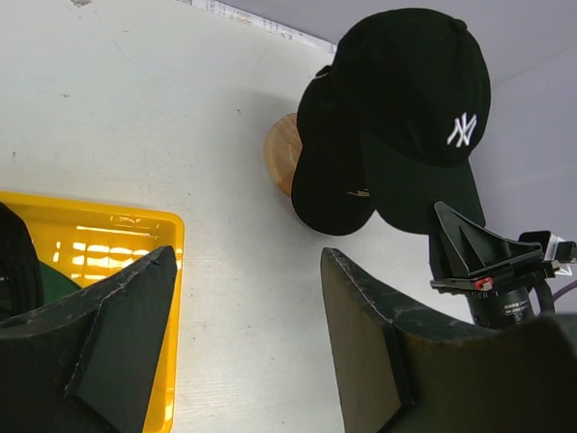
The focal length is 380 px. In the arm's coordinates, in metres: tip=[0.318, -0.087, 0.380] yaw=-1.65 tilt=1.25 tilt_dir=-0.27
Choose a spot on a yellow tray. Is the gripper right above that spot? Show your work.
Yellow tray: pixel (88, 241)
Going straight down, the gripper lands at: (108, 307)
Gap right in the picture ≈ -0.032 m
Gap up in the picture ≈ 0.077 m
Picture right, in the arm's axes = (cos(yaw), sin(yaw)) = (cos(-1.65), sin(-1.65)) = (-0.079, -0.997)
Picture up, in the arm's axes = (-sin(yaw), cos(yaw)) = (0.997, -0.079)
Move = gap right × picture right + gap up × picture up = -0.032 × (-0.079, -0.997) + 0.077 × (0.997, -0.079) = (0.079, 0.026) m
Target = tip + move = (0.318, -0.087) + (0.079, 0.026) = (0.397, -0.061) m
Distance to move = √(0.079² + 0.026²) = 0.083 m
Lined up (within 0.02 m)? 0.083 ≥ 0.02, so no
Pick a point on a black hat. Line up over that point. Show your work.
Black hat: pixel (408, 74)
Going straight down, the gripper lands at: (108, 307)
Gap right in the picture ≈ 0.213 m
Gap up in the picture ≈ 0.218 m
Picture right, in the arm's axes = (cos(yaw), sin(yaw)) = (cos(-1.65), sin(-1.65)) = (-0.079, -0.997)
Picture up, in the arm's axes = (-sin(yaw), cos(yaw)) = (0.997, -0.079)
Move = gap right × picture right + gap up × picture up = 0.213 × (-0.079, -0.997) + 0.218 × (0.997, -0.079) = (0.201, -0.230) m
Target = tip + move = (0.318, -0.087) + (0.201, -0.230) = (0.519, -0.317) m
Distance to move = √(0.201² + (-0.230)²) = 0.305 m
Lined up already (within 0.02 m)? 0.305 ≥ 0.02, so no
